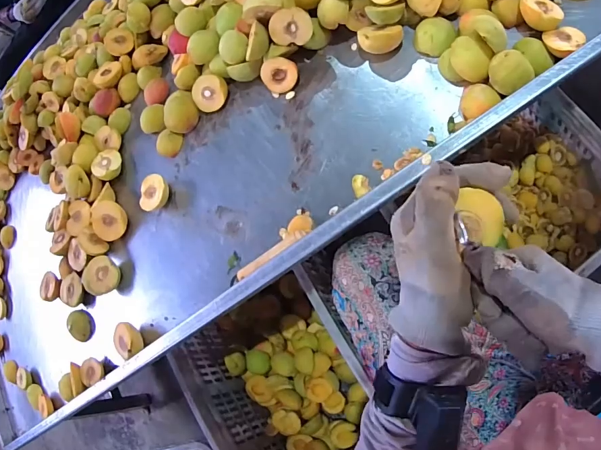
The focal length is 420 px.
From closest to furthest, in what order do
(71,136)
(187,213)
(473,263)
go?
(473,263) → (187,213) → (71,136)

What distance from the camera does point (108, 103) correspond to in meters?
0.760

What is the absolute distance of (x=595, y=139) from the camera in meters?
0.509

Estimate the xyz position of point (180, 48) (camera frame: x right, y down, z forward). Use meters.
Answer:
(-0.230, -0.307, 0.680)

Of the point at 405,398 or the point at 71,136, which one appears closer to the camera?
the point at 405,398

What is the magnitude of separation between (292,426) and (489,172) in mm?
721

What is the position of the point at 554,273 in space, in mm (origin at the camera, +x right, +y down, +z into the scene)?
(172, 37, 246)

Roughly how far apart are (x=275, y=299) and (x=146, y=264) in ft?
1.203

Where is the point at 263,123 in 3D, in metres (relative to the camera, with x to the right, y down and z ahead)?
(-0.060, -0.154, 0.628)

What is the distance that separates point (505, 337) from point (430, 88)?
1.219ft

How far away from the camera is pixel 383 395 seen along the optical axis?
0.313 meters

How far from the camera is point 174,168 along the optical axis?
2.255ft

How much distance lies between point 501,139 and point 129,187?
0.700 metres

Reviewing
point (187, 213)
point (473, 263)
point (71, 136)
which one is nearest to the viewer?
point (473, 263)

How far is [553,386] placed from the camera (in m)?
0.438

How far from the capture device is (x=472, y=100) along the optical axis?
46.5 centimetres

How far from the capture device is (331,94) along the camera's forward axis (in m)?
0.585

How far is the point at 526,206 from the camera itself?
625 millimetres

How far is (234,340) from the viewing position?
0.903 m

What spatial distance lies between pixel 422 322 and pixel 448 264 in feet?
0.155

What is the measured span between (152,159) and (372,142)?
410 millimetres

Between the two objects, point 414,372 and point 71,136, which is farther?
point 71,136
